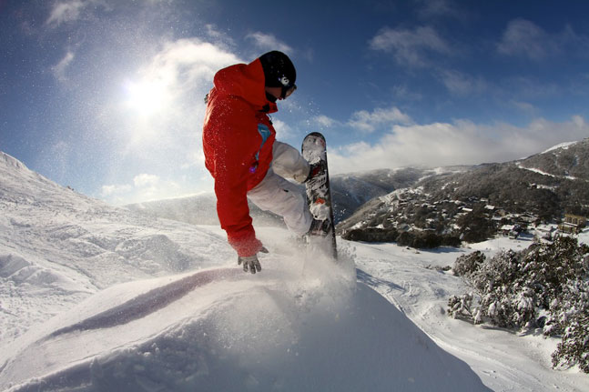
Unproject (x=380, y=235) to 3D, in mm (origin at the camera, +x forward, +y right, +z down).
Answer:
(37993, 11212, 5121)

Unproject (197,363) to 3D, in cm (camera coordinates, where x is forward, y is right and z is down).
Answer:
(129, -43, 75)

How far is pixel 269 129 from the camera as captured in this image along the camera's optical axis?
9.79ft

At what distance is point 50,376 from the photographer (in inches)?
44.8

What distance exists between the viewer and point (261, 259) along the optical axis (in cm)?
316

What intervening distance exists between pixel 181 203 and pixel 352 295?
5776 centimetres

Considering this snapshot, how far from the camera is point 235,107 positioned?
2.60 metres

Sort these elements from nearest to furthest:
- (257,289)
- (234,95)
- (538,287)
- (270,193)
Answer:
(257,289), (234,95), (270,193), (538,287)

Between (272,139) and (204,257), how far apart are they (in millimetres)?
3771

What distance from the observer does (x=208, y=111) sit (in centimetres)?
281

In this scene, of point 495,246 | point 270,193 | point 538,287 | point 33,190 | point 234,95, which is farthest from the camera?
point 495,246

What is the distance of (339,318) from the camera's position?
77.2 inches

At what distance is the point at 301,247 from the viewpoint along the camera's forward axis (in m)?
3.75

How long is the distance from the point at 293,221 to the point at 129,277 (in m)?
2.76

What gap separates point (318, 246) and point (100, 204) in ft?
26.6

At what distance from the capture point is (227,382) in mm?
1301

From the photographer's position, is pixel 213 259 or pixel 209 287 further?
pixel 213 259

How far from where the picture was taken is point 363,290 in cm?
241

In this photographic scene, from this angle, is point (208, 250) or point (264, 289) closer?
point (264, 289)

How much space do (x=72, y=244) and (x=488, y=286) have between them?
497 inches

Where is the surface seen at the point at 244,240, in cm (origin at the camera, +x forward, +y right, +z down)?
(253, -44, 39)

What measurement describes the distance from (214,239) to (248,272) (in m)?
5.15
